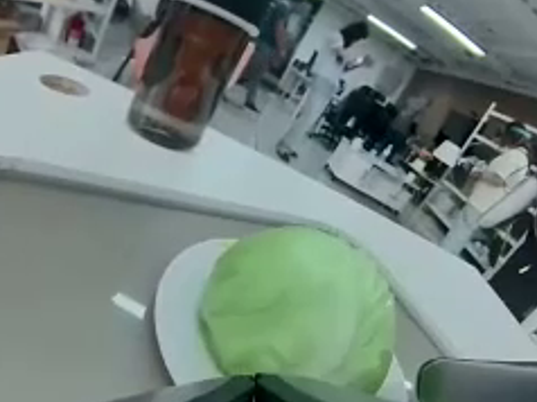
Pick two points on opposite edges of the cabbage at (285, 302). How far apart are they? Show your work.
Physical size: about 8.8 cm
Opposite edges: (199, 292), (396, 317)
Size in the image = sqrt((396 - 199)^2 + (317 - 292)^2) = 199 px
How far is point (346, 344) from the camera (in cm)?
12.2
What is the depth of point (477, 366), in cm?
11.1
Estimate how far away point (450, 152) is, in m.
2.67
